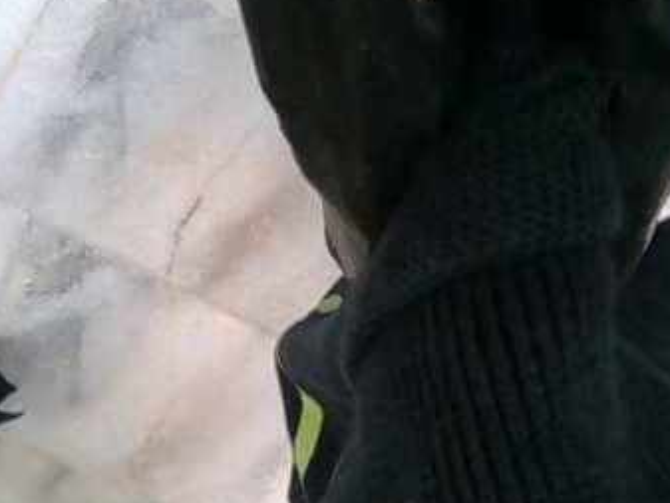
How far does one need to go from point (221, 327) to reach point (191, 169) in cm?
17.7

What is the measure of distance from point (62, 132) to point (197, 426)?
354 millimetres

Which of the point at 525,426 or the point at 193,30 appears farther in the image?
the point at 193,30

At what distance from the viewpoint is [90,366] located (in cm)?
93.5

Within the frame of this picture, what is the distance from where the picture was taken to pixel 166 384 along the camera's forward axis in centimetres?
93.4

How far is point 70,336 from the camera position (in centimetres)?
92.6

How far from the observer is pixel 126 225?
880 mm

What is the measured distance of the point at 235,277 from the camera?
2.943 ft

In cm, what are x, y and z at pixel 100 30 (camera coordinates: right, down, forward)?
(-22.2, -21.0, 83.1)

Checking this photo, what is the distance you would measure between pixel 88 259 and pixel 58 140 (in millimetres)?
126

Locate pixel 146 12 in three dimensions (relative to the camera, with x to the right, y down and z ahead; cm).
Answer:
(-17.7, -22.6, 82.2)

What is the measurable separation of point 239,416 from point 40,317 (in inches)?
9.60

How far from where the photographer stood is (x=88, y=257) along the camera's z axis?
0.897 meters

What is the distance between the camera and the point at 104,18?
0.828m

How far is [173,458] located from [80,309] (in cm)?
20.8

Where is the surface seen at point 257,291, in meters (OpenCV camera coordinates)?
(-0.083, 0.045, 0.901)

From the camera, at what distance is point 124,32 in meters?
0.829

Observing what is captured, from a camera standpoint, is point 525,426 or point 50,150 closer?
point 525,426

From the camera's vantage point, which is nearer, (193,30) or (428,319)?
(428,319)

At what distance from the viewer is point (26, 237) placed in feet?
2.944
